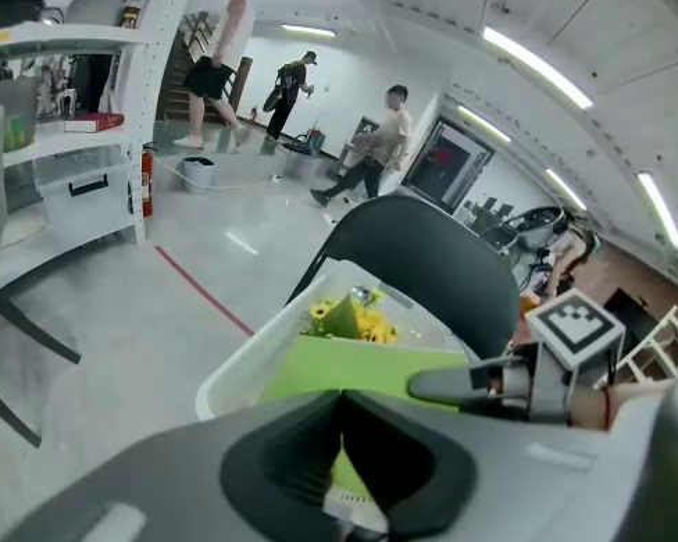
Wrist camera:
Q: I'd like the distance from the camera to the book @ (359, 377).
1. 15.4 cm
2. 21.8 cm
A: 2. 21.8 cm
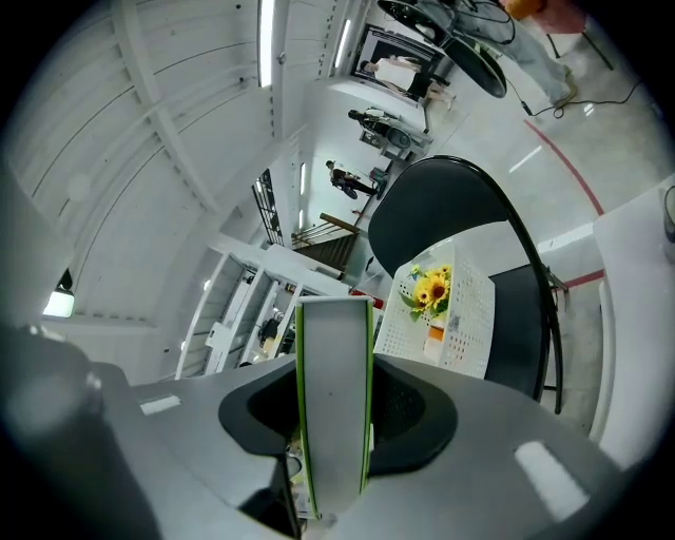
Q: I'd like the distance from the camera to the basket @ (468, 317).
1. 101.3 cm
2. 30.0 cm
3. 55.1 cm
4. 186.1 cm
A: 2. 30.0 cm
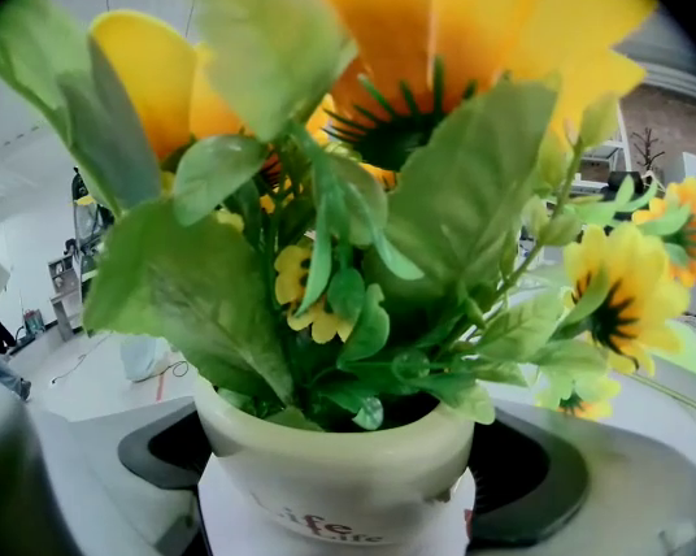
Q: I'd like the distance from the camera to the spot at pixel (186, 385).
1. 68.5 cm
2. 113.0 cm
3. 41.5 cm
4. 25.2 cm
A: 1. 68.5 cm
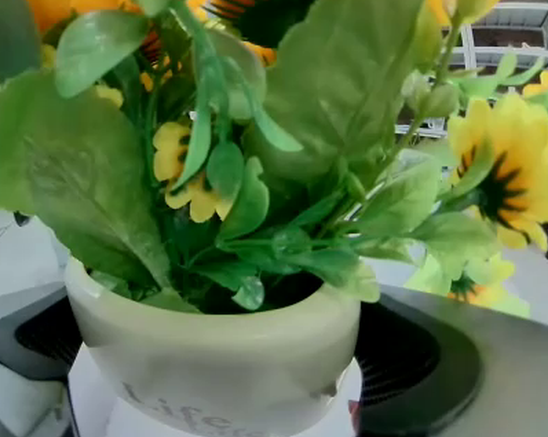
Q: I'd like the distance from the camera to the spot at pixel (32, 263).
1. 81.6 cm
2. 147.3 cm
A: 1. 81.6 cm
